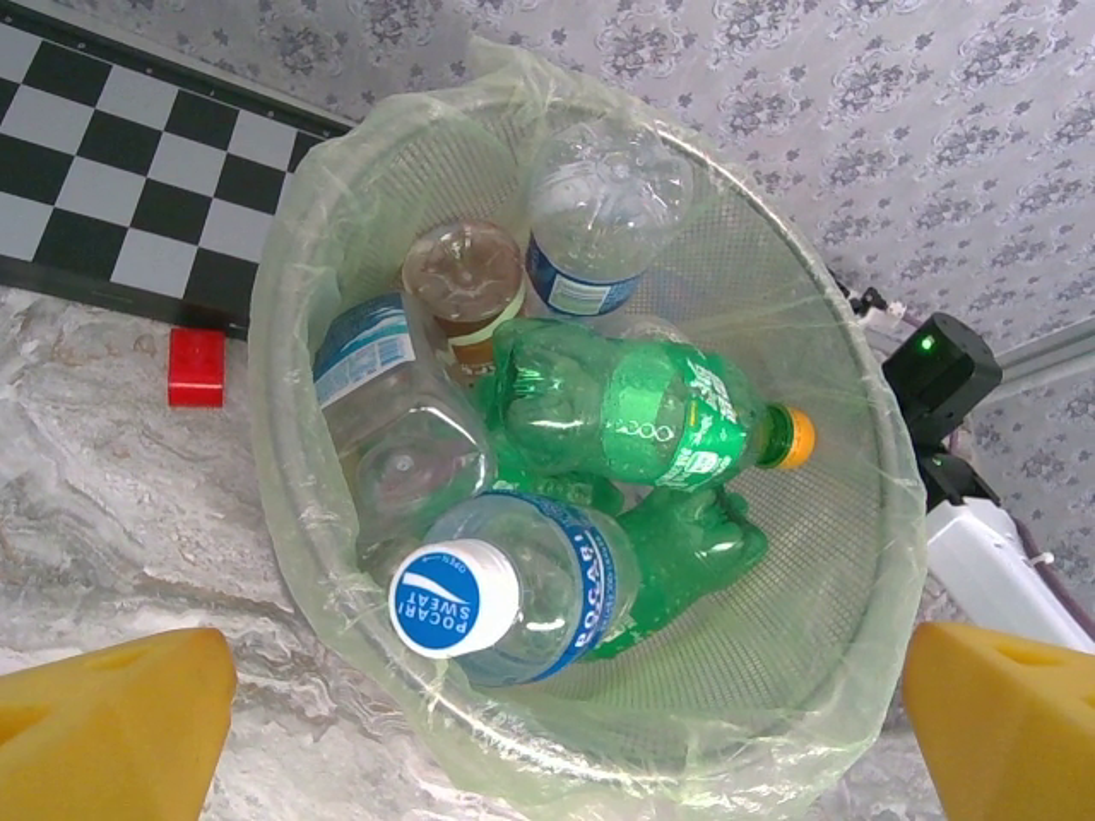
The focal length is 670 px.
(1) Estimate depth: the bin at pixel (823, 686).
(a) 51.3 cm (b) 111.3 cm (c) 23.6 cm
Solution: (c) 23.6 cm
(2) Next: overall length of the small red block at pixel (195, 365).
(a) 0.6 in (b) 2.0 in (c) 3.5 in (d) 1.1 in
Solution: (b) 2.0 in
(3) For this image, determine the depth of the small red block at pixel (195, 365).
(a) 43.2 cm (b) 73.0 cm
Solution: (a) 43.2 cm
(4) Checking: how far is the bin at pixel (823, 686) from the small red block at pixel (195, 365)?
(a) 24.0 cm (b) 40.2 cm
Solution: (b) 40.2 cm
